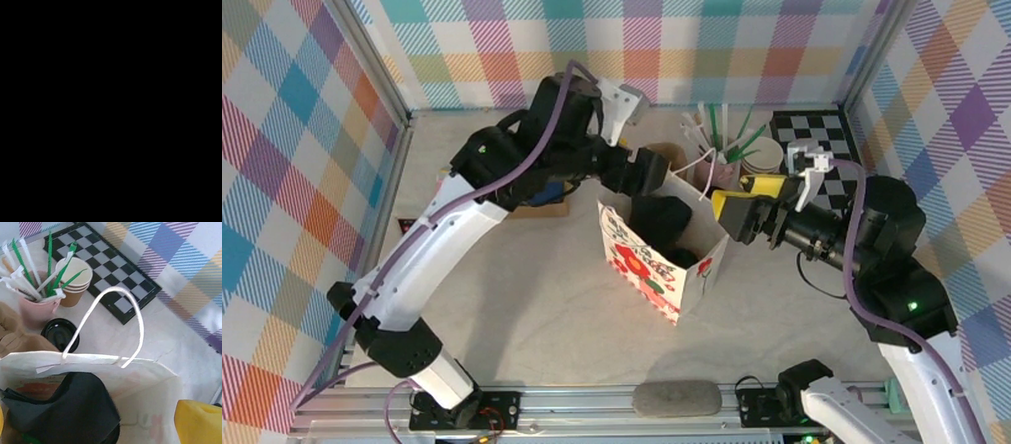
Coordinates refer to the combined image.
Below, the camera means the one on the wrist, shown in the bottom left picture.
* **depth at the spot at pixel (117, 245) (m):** 0.77
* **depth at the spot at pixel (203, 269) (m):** 0.64
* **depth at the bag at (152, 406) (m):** 0.31
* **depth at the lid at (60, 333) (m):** 0.49
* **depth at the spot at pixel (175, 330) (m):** 0.67
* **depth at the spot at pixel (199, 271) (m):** 0.65
